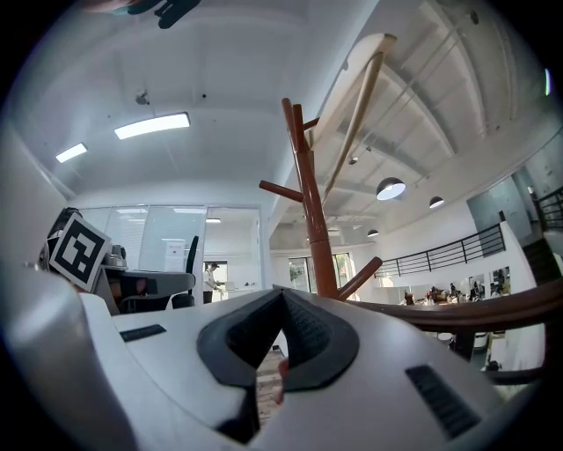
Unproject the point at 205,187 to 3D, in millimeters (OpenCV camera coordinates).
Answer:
(-1590, -775, 2484)

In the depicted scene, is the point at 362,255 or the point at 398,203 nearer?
the point at 398,203

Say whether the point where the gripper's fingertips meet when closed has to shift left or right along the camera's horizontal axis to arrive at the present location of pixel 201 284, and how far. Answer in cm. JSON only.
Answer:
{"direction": "left", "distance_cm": 135.4}

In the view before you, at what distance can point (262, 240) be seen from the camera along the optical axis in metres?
2.36

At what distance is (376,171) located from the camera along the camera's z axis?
3563 mm

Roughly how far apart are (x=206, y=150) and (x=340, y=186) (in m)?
3.82

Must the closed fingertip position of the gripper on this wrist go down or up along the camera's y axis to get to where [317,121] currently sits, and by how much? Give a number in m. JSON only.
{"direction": "up", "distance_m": 0.354}

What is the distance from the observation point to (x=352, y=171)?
3535 mm

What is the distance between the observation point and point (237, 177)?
8.967 feet

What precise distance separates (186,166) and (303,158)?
3341 millimetres

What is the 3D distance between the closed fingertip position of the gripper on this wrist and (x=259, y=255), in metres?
2.24

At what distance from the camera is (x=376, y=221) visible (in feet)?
18.96

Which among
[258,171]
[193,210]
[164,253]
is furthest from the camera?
[258,171]

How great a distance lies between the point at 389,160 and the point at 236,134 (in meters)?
4.23

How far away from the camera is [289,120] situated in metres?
0.32

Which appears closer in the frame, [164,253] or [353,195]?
[164,253]

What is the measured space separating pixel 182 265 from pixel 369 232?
7.07 meters

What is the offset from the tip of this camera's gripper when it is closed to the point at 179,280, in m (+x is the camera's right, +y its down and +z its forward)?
(-0.136, 0.025, 0.044)

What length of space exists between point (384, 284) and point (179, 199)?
8.60 metres

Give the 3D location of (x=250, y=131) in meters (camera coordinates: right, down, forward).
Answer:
(-0.648, -1.893, 2.353)

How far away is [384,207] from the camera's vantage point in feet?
16.97

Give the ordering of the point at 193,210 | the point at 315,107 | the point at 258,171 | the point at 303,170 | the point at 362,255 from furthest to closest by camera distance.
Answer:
1. the point at 362,255
2. the point at 258,171
3. the point at 193,210
4. the point at 315,107
5. the point at 303,170

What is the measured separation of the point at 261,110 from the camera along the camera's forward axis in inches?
77.10

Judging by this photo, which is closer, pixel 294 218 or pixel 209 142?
pixel 209 142

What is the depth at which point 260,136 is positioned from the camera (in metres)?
2.49

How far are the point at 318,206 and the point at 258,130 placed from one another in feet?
9.51

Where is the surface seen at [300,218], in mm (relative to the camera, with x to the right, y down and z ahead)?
(826, -254, 5936)
